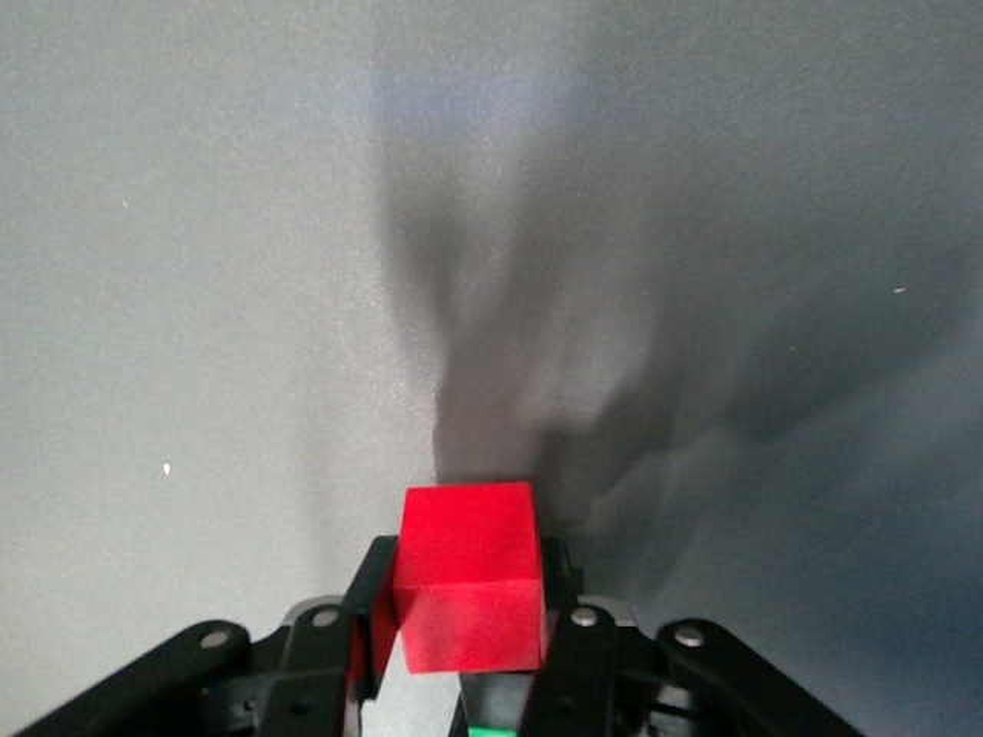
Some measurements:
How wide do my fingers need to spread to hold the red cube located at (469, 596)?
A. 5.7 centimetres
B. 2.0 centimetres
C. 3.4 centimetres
C. 3.4 centimetres
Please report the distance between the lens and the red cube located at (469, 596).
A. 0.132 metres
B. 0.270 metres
A. 0.132 metres
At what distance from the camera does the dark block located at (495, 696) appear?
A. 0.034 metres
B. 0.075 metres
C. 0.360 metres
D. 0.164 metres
D. 0.164 metres
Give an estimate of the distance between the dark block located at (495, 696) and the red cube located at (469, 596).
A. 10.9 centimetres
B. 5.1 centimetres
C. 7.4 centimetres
B. 5.1 centimetres
